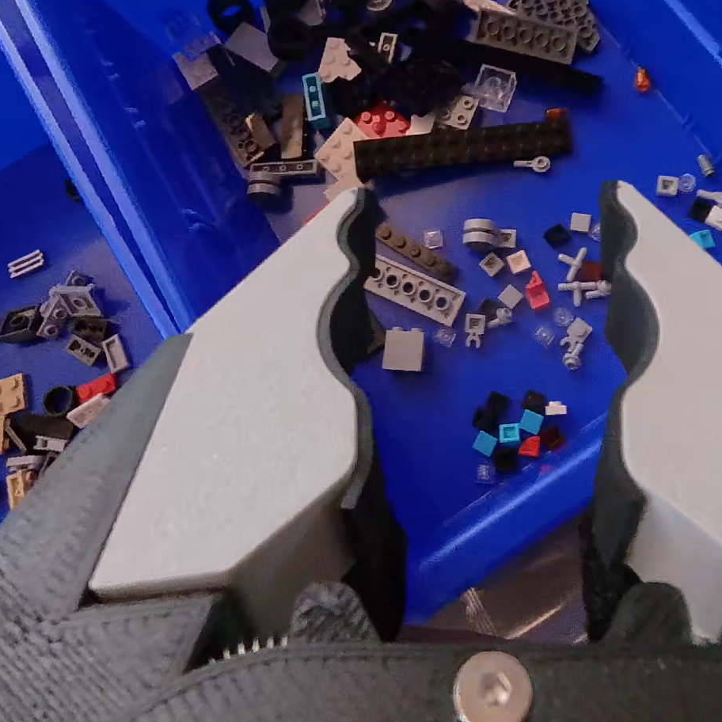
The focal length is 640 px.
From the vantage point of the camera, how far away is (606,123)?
0.261 metres

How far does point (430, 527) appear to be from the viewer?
26.4 cm

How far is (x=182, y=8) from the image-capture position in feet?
0.990

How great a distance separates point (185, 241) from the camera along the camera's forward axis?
0.217 metres

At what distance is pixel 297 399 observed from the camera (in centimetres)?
8.7

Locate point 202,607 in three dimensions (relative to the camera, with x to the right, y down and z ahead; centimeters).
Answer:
(-1.4, 2.2, 6.9)

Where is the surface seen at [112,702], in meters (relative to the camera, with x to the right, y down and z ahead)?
(-0.019, 0.027, 0.064)

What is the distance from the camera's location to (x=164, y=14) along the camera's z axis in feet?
0.987

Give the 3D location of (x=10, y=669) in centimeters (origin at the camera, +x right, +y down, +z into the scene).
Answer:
(-2.9, 2.6, 6.8)

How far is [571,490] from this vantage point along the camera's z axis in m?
0.207

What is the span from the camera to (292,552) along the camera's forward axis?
72 mm

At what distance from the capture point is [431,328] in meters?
0.275
